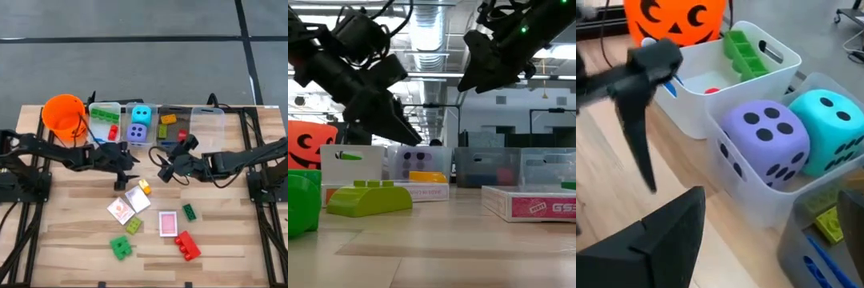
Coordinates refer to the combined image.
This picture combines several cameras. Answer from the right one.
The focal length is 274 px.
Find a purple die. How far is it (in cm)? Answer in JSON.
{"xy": [767, 144], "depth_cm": 26.4}
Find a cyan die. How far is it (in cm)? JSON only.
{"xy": [835, 126], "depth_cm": 29.9}
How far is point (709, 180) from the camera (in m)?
0.325
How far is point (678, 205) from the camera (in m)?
0.087
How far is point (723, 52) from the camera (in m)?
0.450
